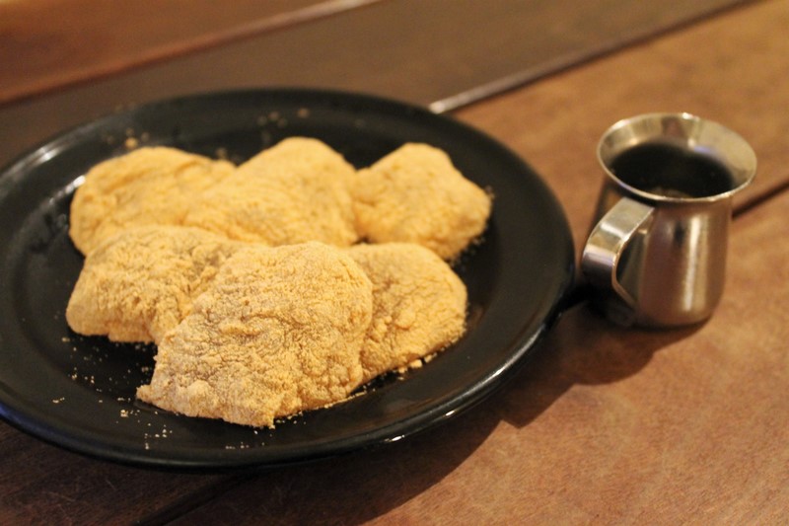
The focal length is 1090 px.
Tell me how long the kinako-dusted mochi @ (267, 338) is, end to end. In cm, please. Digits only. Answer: 7.2
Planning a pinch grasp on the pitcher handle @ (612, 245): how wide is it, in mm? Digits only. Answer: 11
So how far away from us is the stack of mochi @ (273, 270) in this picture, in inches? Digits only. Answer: 12.9
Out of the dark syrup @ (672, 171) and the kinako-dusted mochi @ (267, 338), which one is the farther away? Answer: dark syrup
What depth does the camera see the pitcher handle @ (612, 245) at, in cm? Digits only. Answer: 32.3
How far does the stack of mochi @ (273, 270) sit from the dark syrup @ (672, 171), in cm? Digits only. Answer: 14.1
